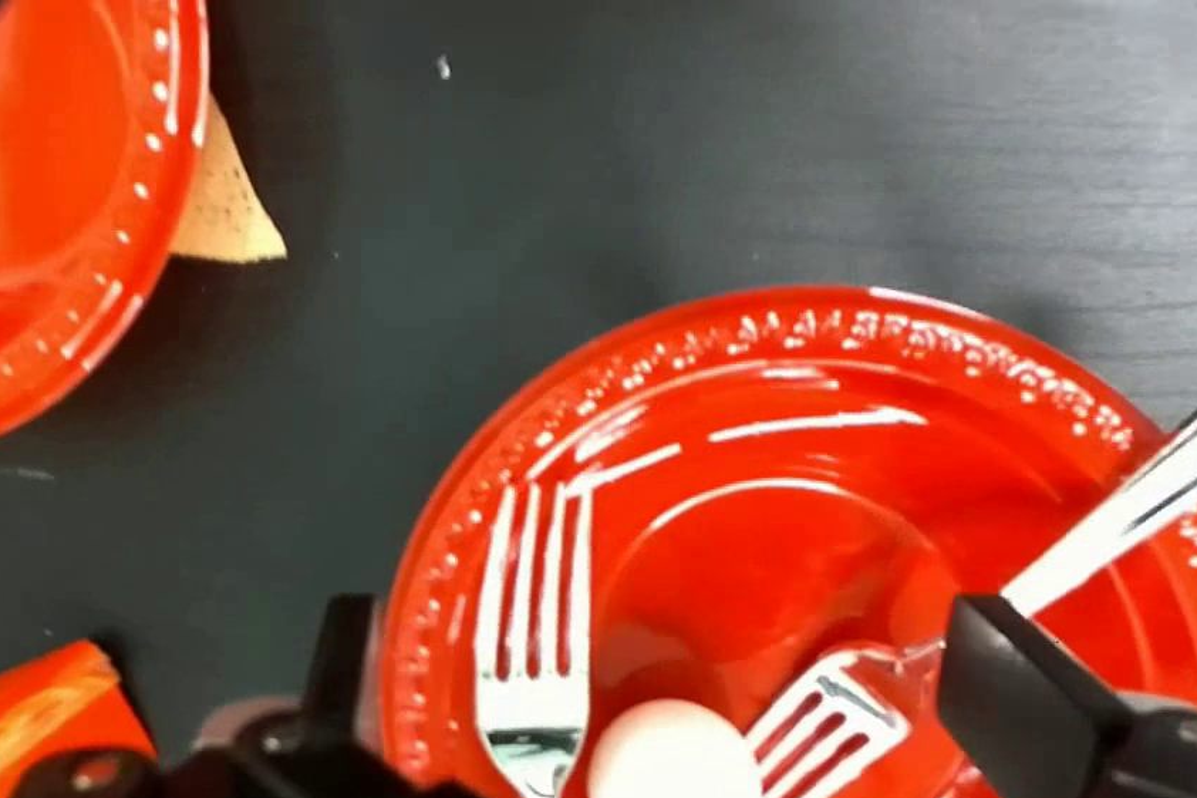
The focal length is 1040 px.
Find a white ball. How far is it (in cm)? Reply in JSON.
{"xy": [677, 778], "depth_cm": 24.2}
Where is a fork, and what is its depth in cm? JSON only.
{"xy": [1122, 522], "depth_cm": 17.7}
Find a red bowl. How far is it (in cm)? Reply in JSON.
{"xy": [766, 571], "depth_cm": 25.1}
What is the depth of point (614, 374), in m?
0.207
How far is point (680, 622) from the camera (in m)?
0.256
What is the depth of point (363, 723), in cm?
13.2
